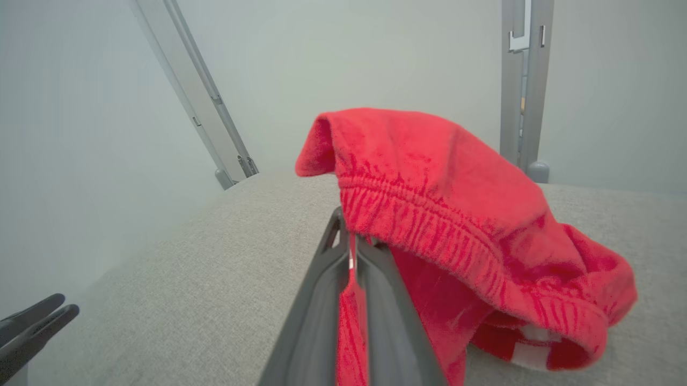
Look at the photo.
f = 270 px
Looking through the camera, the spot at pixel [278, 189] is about 0.478 metres away.
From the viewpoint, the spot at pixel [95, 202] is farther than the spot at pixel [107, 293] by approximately 0.432 metres.
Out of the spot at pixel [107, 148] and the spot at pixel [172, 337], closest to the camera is the spot at pixel [172, 337].
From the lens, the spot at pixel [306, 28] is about 0.682 metres away.
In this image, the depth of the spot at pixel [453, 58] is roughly 0.540 metres.
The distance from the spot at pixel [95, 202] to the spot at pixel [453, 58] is 1.074 metres.
